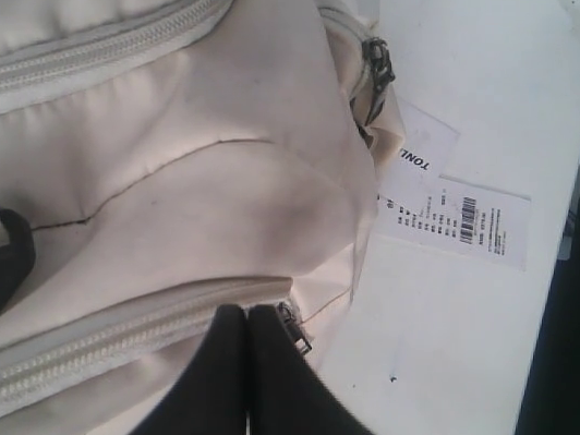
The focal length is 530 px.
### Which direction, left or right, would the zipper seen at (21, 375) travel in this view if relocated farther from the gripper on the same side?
left

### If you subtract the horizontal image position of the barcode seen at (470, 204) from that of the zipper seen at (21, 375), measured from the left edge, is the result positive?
no

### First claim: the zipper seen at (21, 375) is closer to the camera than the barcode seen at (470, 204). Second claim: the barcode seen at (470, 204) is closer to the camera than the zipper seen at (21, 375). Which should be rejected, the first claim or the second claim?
the second claim

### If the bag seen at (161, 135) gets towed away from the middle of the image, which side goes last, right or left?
right

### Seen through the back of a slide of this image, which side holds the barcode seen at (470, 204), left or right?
left

